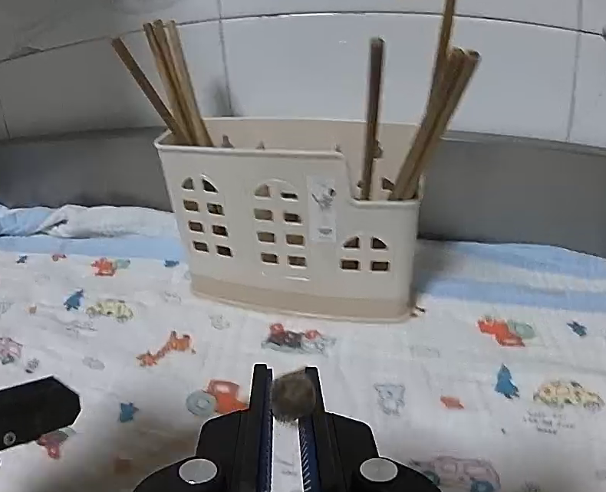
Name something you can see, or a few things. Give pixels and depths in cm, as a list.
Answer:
- cream plastic utensil holder (288, 232): 34.2 cm

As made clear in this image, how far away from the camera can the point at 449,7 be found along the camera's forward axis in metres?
0.243

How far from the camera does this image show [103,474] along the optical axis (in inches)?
10.03

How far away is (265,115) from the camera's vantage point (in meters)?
0.453

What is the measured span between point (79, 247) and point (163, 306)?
0.544 feet

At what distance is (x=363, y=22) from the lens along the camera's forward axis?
0.384 meters

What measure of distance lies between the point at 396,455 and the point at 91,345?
0.838 ft

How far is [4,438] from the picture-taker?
5.44 inches

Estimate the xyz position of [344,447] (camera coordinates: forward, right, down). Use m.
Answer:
(0.090, 0.009, 0.041)

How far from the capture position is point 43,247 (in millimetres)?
497

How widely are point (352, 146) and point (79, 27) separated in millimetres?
334

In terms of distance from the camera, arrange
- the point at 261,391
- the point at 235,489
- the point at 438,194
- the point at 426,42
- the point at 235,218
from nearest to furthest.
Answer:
the point at 235,489 < the point at 261,391 < the point at 235,218 < the point at 426,42 < the point at 438,194

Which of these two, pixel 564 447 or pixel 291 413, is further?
pixel 564 447

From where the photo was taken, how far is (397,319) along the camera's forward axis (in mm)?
368

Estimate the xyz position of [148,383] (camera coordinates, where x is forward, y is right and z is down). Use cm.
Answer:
(32.3, -11.3, 10.1)

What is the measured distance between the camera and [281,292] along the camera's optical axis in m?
0.375

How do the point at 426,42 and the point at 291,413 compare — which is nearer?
the point at 291,413

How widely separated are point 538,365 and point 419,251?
162mm
